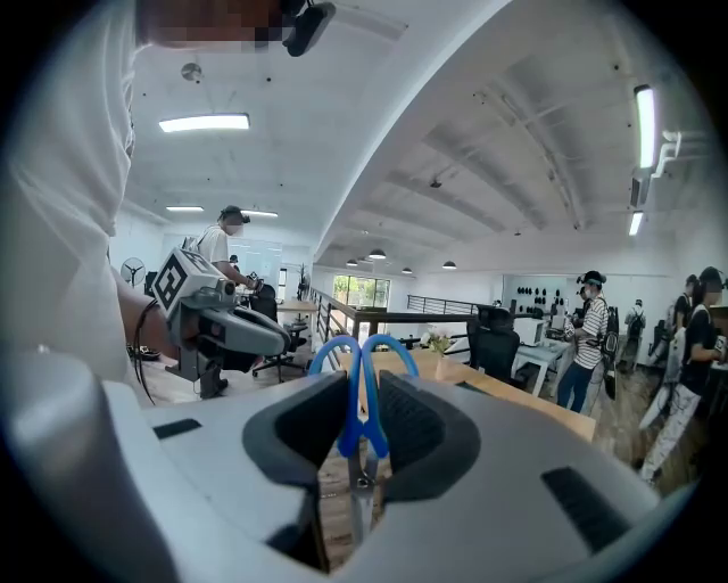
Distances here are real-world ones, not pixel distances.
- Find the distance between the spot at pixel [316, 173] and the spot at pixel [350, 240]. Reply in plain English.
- A string stretched from the spot at pixel [316, 173] to the spot at pixel [350, 240] would measure 10.0 ft.
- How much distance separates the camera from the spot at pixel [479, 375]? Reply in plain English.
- The spot at pixel [479, 375] sits 2.8 ft from the camera.
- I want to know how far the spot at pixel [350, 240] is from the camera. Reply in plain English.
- From the lens, the spot at pixel [350, 240] is about 20.7 ft away.
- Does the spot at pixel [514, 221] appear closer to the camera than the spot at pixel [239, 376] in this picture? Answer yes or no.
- no
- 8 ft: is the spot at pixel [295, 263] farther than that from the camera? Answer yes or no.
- yes
